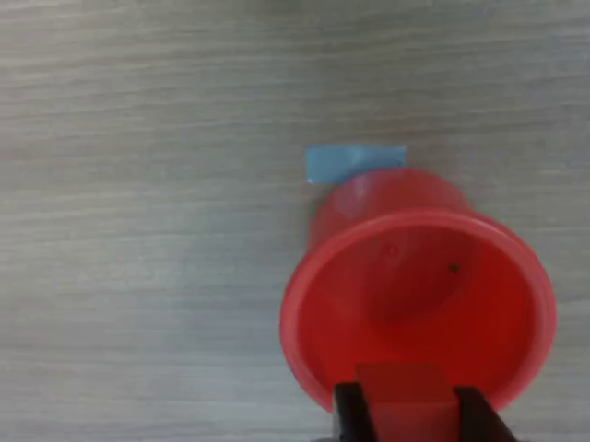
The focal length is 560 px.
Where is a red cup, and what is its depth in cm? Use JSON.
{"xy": [407, 276], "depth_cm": 26.9}
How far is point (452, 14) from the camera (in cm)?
22.6
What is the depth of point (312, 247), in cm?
19.3
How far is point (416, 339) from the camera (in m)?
0.264
